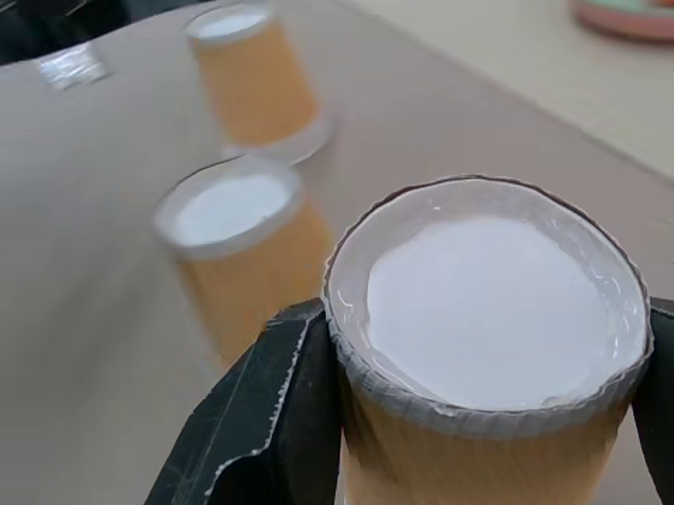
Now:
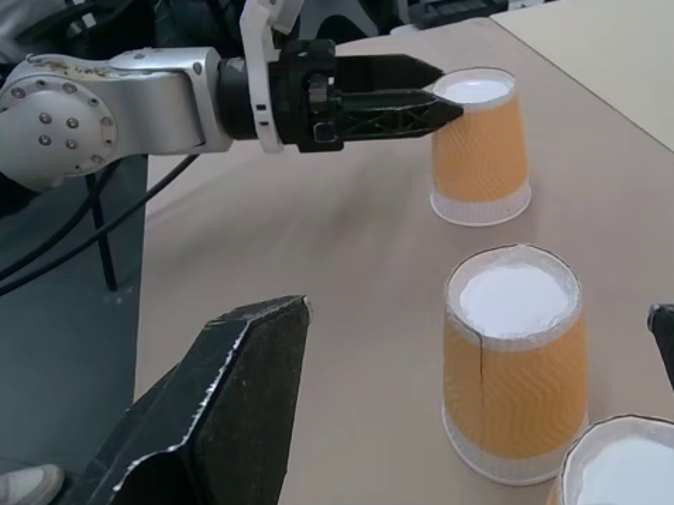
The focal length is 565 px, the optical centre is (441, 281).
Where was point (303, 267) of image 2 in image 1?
[89, 240]
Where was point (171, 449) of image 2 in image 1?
on the gripper
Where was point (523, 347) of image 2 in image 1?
[241, 243]
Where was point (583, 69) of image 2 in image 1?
[389, 11]
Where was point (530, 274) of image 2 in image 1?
[257, 176]
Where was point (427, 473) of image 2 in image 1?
hidden
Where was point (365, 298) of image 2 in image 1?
[154, 257]
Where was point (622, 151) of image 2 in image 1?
[422, 78]
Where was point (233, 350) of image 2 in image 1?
on the gripper
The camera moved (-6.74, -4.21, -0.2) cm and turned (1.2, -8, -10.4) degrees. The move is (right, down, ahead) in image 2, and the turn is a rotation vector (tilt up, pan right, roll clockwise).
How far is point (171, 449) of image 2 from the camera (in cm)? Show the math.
Match in image 1: it moves with the camera, so can't triangulate
Depth ≈ 5.7 cm
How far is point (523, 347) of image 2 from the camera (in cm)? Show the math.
Match in image 1: (241, 243)
Lens distortion: small
Corrected for the turn = (241, 243) rotated by (-1.2, 8, 10.4) degrees = (335, 229)
Shift in x = 335 - 523 = -188 px
Pixels from centre = 335 - 441 = -106 px
Depth = (focal length × move right - pixels from centre × move ahead) / shift = (565 × (-6.74) - (-106) × (-0.2)) / (-188) = (-3808.1 - 21.2) / (-188) = -3829.3 / (-188) = 20.4 cm
